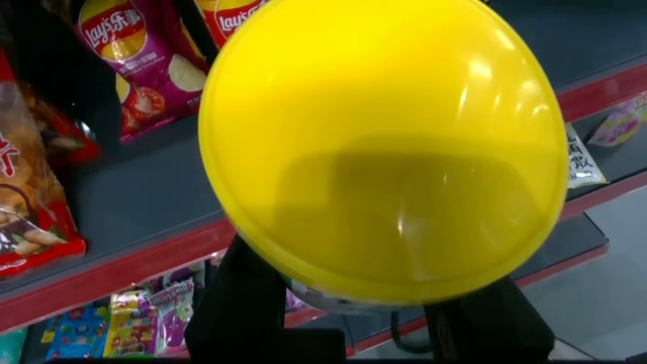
What's the depth to pixel [611, 210]?
Options: 480.6 cm | 233.5 cm | 113.5 cm | 989.0 cm
113.5 cm
What's the depth to pixel [630, 211]?
Options: 63.1 cm | 35.3 cm | 201.7 cm | 112.8 cm
112.8 cm
closest to cam between pixel [34, 167] and pixel [196, 47]?
Options: pixel [34, 167] | pixel [196, 47]
pixel [34, 167]
Can you measure pixel [630, 211] to pixel [34, 167]?
Options: 90.5 cm | 159.6 cm
159.6 cm
